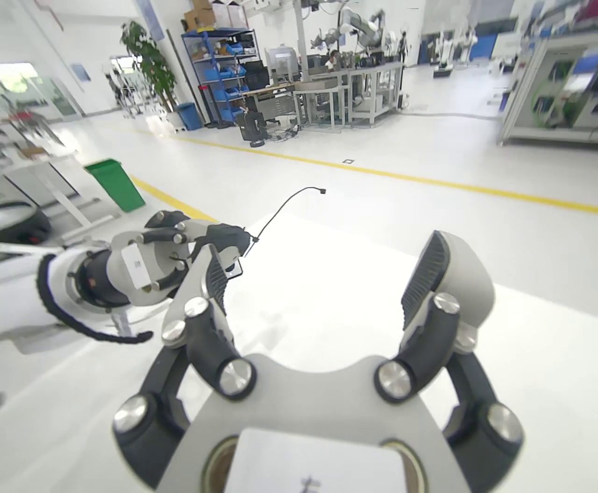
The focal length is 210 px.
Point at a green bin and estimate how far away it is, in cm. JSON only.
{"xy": [115, 185], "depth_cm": 197.6}
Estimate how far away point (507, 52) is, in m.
4.69
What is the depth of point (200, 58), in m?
4.02
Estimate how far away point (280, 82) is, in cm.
378.6
